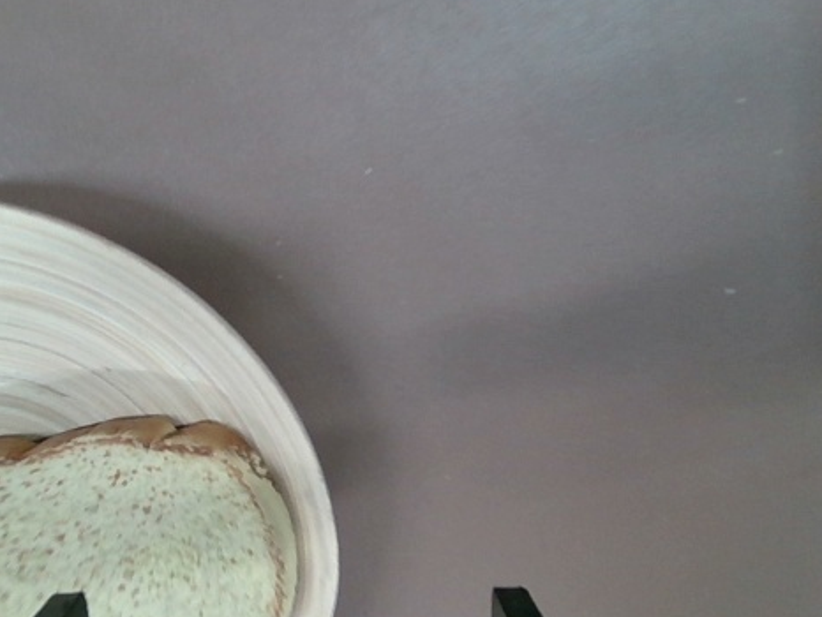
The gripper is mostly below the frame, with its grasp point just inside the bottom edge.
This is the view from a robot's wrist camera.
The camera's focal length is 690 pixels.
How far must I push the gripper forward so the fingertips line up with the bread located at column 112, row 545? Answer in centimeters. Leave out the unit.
10.2
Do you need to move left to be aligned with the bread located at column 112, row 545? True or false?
true
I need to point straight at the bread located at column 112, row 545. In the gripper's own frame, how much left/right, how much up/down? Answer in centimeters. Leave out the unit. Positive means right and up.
[-7.6, -2.8]
